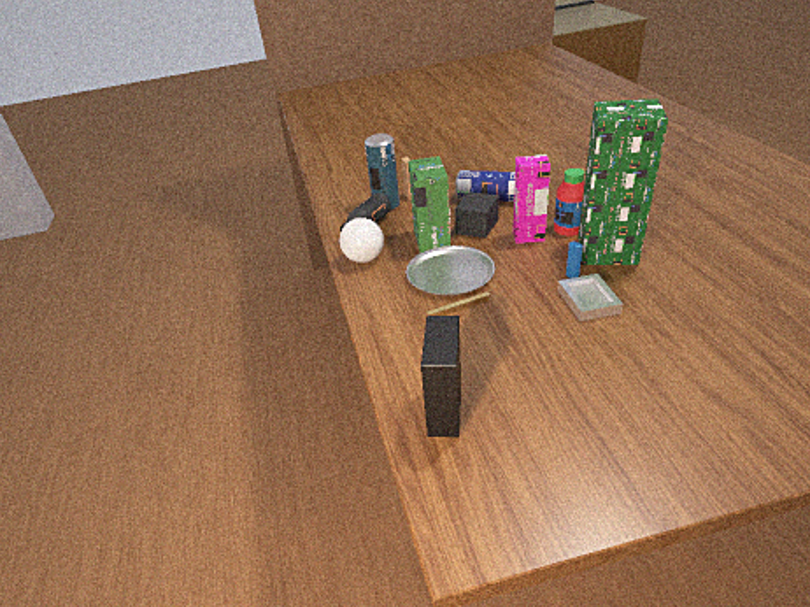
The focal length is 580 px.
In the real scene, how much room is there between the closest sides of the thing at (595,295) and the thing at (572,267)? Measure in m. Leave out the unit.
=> 0.015
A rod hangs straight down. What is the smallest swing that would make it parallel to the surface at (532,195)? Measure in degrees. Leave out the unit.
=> 0
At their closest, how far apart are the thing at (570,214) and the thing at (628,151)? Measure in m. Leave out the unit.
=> 0.012
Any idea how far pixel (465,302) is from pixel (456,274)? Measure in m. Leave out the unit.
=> 0.088
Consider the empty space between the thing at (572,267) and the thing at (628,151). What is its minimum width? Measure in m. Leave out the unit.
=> 0.031
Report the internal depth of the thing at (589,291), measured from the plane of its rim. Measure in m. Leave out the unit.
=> 0.008
